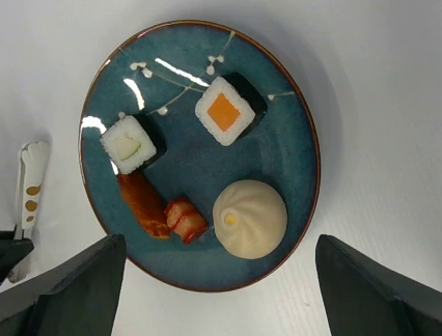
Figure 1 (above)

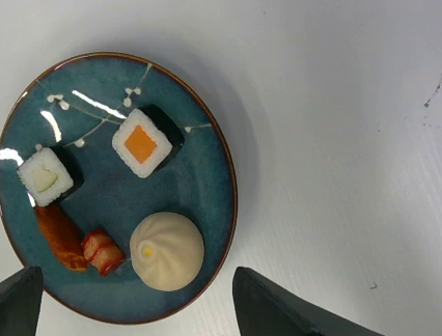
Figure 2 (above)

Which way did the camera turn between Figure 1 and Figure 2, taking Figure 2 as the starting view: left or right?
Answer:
Left.
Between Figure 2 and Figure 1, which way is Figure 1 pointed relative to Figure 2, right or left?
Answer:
Left.
